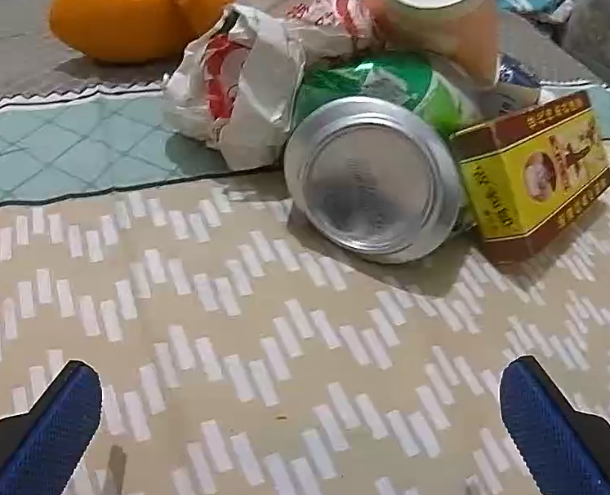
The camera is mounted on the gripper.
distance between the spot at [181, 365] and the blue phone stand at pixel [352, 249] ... Not in view.
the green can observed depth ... 173 mm.
